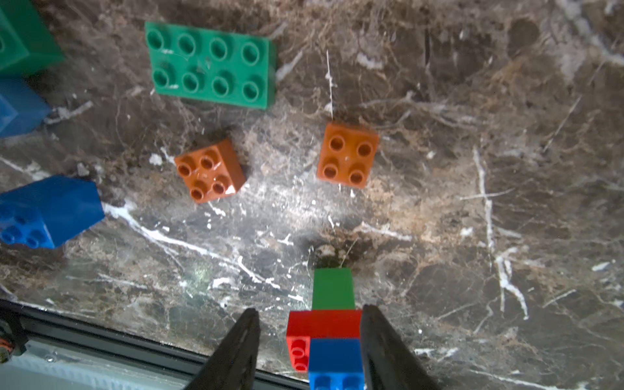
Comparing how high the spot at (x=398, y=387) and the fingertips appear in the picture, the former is lower.
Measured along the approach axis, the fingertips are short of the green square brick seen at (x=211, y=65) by 6.9 cm.
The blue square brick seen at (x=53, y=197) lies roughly 19.1 cm from the fingertips.
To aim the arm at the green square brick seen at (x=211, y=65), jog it 5.5 cm left and 9.3 cm up.
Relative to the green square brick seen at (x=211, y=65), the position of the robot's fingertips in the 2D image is lower.
